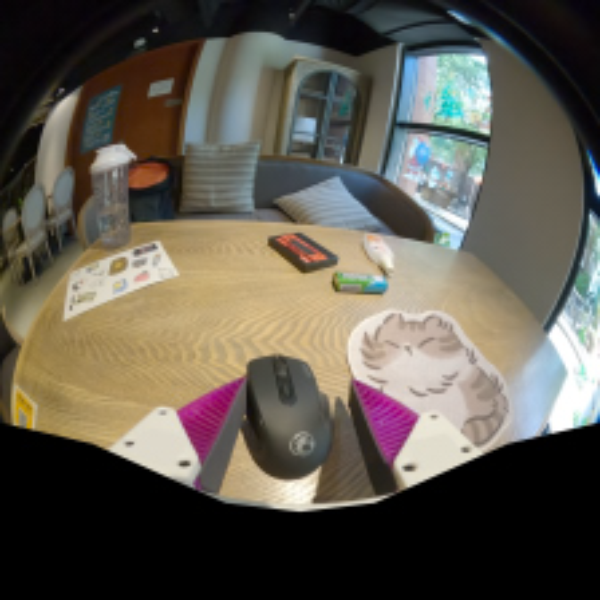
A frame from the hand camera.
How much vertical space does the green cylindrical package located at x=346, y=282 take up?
It stands 2.3 cm high.
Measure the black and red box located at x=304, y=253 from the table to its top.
Its top is 1.7 cm up.
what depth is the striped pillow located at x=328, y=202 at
I'd estimate 117.8 cm.
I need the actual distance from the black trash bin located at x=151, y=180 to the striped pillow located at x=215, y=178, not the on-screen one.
~35.9 cm
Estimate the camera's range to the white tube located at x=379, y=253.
45.0 cm.
